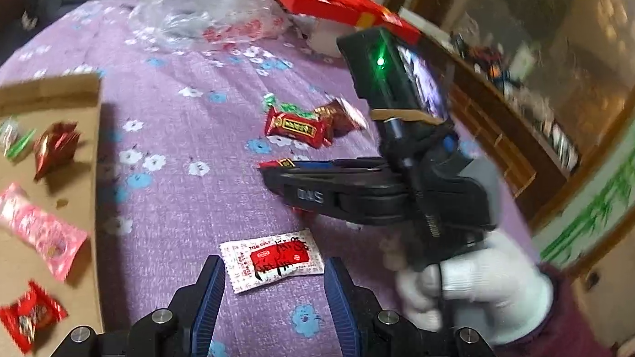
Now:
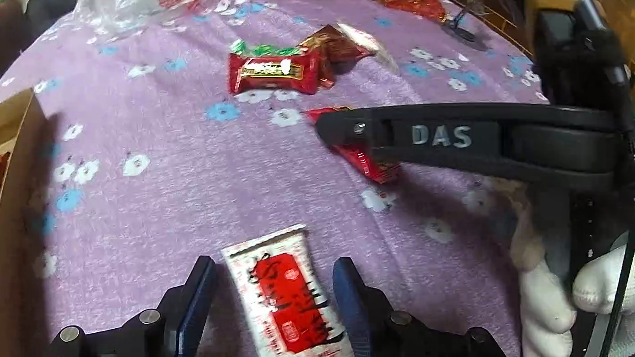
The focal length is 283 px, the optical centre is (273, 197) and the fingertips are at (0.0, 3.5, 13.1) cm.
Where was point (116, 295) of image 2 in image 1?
[192, 254]
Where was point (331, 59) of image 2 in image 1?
[333, 126]
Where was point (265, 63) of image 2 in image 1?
[292, 120]
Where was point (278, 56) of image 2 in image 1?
[302, 118]
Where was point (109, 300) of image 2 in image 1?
[185, 256]
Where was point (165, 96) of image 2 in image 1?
[214, 121]
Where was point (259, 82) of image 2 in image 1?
[285, 132]
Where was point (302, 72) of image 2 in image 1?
[314, 133]
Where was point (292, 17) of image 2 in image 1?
[308, 83]
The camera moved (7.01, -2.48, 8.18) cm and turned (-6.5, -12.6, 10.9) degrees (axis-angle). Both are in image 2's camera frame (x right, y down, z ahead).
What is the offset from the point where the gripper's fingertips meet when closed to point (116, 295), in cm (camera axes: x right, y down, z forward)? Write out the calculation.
In image 1: (192, 254)
Lens distortion: too large to triangulate
Estimated depth ≈ 11.9 cm
Right of the camera ≈ -7.8 cm
Down from the camera ≈ 4.9 cm
Offset = (right, down, depth) - fingertips = (-7.8, 4.9, 11.9) - (0.0, 3.5, 13.1) = (-7.8, 1.4, -1.2) cm
Between the fingers? no
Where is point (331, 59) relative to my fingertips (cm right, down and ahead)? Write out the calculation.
In image 1: (333, 126)
Lens distortion: large, but it has little effect on this depth
Corrected for the turn = (333, 126) rotated by (6.5, 12.6, -10.9) degrees = (386, 67)
Shift in x = 386 - 331 = 55 px
Pixels from centre = 386 - 273 = 113 px
Depth = (focal length * move right - pixels from centre * move ahead) / shift = (283 * 7.01 - 113 * 8.18) / 55 = (1983.83 - 924.34) / 55 = 1059.49 / 55 = 19.3 cm
Right of the camera ≈ 4.4 cm
Down from the camera ≈ -10.5 cm
Offset = (right, down, depth) - fingertips = (4.4, -10.5, 19.3) - (0.0, 3.5, 13.1) = (4.4, -14.0, 6.2) cm
Between the fingers? no
